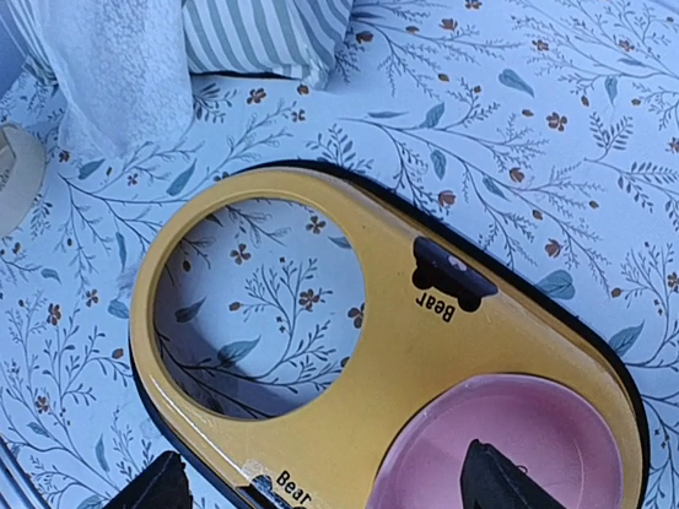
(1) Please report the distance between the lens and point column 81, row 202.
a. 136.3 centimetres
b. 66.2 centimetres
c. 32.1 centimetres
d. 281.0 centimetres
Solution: c.
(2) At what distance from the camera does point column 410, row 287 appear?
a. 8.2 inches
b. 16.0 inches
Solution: a.
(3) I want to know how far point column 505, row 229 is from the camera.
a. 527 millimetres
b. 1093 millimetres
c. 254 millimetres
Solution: c.
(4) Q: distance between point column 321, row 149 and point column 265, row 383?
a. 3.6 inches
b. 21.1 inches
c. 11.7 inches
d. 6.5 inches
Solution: d.
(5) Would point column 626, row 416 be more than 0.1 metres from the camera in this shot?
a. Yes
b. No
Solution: a.
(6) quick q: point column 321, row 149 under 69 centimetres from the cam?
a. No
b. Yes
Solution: b.
